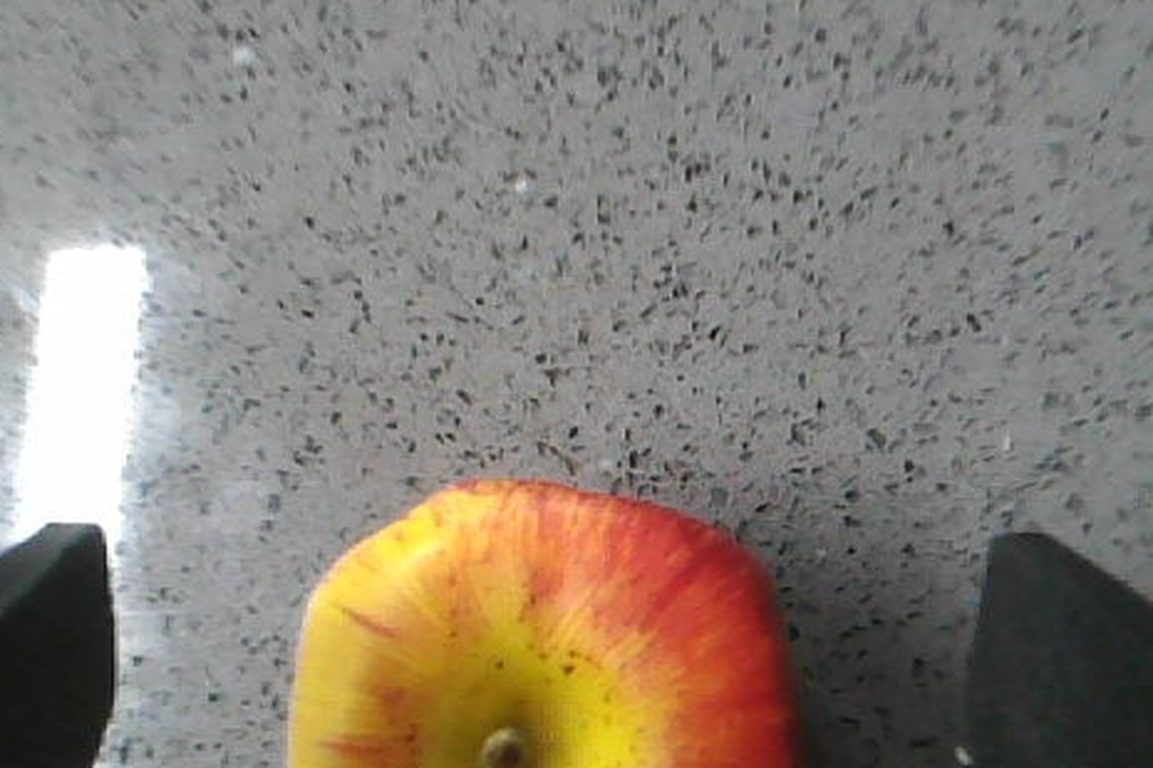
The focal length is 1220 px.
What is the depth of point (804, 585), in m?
0.20
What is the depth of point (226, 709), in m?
0.21
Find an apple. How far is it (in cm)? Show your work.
Location: (544, 734)
Edge pixels: (291, 711), (794, 711)
Span in the image = 794 − 291 = 503 px
Physical span ≈ 5.9 cm
Distance = focal length × physical span / span in the image = 1220 × 5.9 / 503 = 14.3 cm
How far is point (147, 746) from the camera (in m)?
0.21
